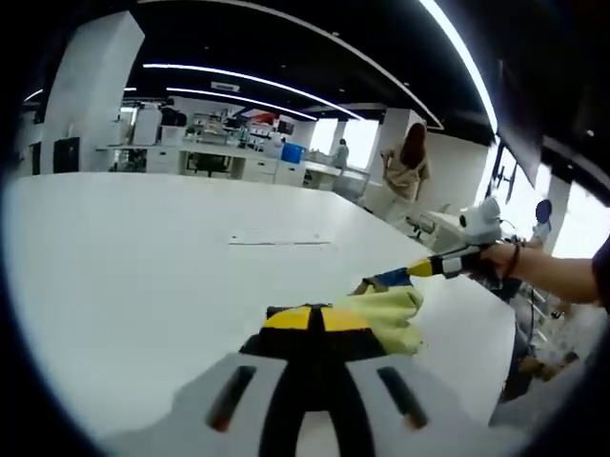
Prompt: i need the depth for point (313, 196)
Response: 104.0 centimetres.

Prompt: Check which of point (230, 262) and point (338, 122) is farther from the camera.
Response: Point (338, 122), by depth.

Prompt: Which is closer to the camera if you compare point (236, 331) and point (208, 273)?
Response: Point (236, 331) is nearer.

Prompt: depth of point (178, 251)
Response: Roughly 32.6 centimetres.

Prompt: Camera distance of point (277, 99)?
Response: Roughly 587.7 centimetres.

